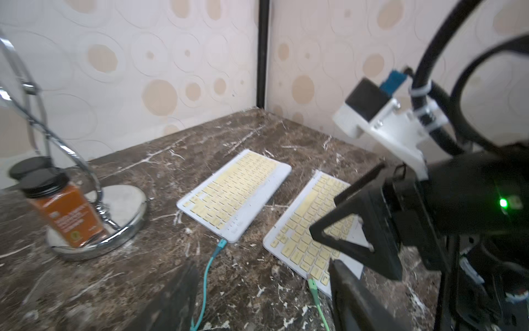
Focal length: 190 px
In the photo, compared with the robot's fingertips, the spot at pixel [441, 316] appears lower.
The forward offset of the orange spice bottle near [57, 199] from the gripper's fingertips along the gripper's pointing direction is 5.1 in.
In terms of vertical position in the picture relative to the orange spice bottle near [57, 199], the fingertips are further down.
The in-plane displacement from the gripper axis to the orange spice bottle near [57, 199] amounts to 10.2 in to the left and 2.1 in down.
